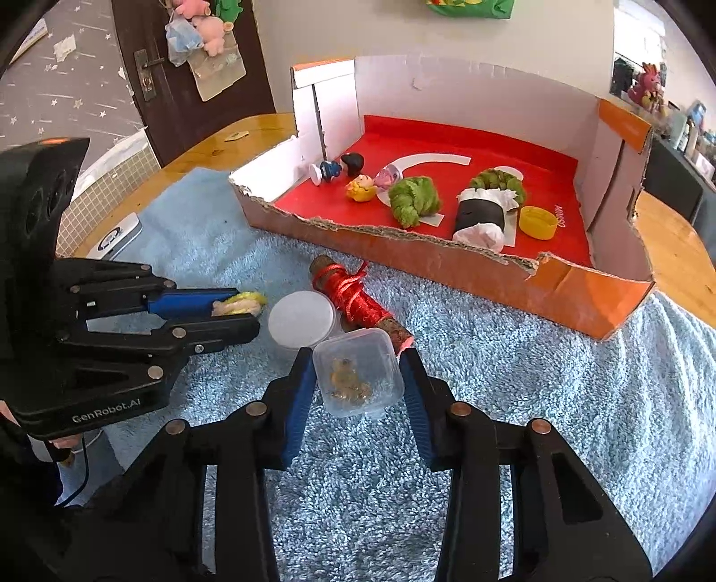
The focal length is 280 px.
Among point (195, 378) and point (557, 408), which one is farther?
point (195, 378)

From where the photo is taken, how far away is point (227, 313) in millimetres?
143

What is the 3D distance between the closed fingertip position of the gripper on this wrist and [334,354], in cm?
2.0

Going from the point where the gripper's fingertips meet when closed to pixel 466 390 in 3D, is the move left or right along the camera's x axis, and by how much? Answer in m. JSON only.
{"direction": "right", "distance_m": 0.051}

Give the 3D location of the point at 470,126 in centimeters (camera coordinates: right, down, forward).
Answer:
(12.5, -17.3, 24.6)

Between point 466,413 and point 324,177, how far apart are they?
0.223 metres

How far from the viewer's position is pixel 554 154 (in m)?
0.210

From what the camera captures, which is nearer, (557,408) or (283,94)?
(557,408)

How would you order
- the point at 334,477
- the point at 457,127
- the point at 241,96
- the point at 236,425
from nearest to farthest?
the point at 236,425 < the point at 334,477 < the point at 457,127 < the point at 241,96

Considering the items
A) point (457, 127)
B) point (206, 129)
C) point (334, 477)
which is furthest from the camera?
point (206, 129)

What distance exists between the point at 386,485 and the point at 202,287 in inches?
6.80

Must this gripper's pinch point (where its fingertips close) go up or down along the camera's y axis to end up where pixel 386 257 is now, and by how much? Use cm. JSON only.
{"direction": "up", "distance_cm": 5.3}

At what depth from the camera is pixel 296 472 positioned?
10.0 cm

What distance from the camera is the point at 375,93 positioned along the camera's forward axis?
10.51 inches

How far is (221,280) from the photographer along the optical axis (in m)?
0.180

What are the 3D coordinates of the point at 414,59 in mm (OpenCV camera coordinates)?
(62, -243, 219)

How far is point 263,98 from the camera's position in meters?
1.302

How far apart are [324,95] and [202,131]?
1.229 m

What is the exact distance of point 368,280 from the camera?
164mm

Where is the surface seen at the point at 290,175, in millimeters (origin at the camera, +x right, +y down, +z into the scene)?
(-61, -102, 237)

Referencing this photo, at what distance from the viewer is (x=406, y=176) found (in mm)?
238

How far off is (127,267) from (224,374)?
95 millimetres

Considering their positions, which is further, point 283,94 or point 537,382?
point 283,94

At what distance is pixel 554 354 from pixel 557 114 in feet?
0.774

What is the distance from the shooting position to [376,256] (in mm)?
163

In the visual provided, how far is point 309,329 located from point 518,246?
0.469ft

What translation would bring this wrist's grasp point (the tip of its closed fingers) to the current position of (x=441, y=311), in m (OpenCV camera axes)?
(0.045, -0.023, 0.015)
